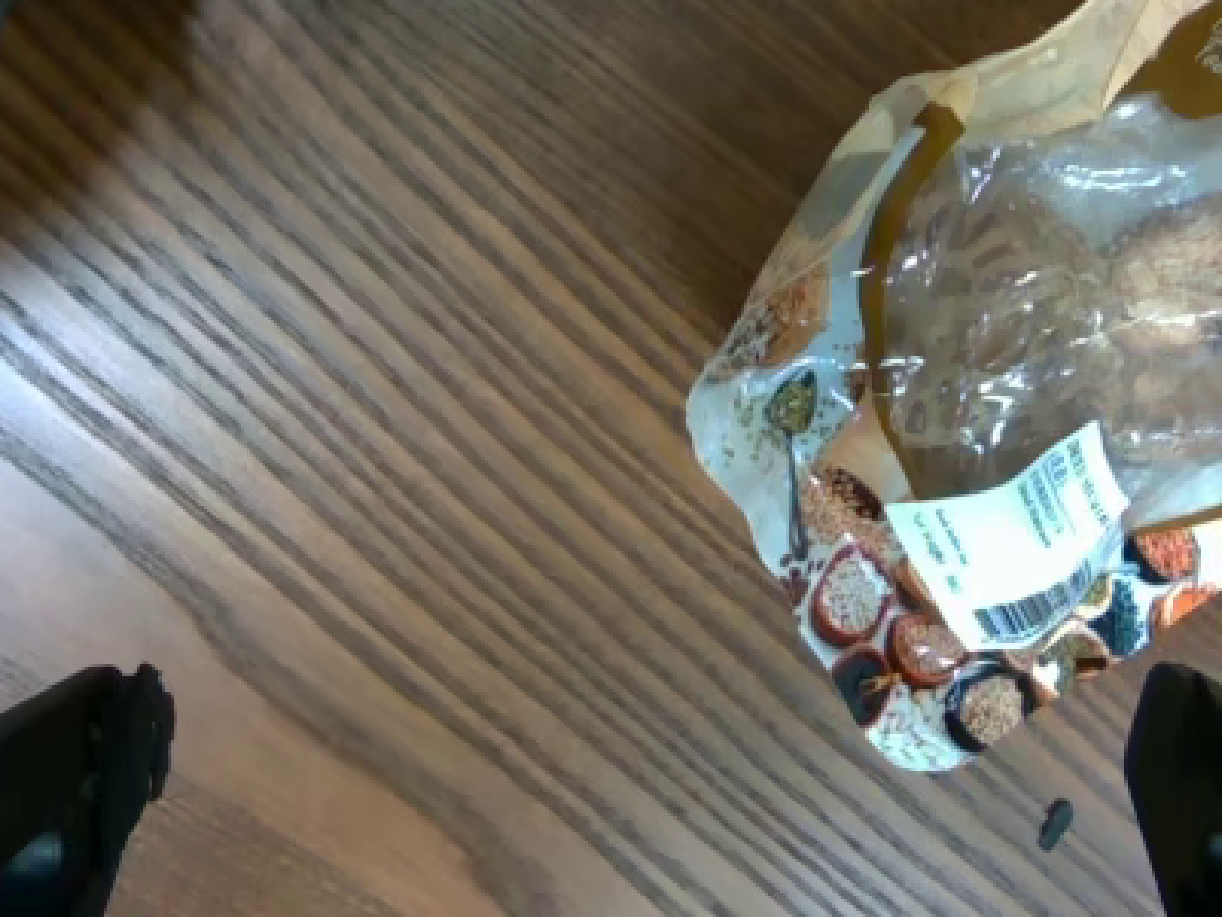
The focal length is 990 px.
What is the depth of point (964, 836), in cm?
22.3
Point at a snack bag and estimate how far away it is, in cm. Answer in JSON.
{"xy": [1196, 248], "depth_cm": 15.4}
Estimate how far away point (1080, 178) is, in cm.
15.3
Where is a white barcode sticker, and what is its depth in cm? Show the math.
Location: (1013, 546)
Endpoints: (927, 587), (1121, 508)
Span in the image = sqrt((1121 - 927)**2 + (587 - 508)**2) = 209 px
Physical span ~ 3.7 cm
Depth = focal length * physical span / span in the image = 990 * 3.7 / 209 = 17.5 cm
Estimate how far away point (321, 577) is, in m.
0.204
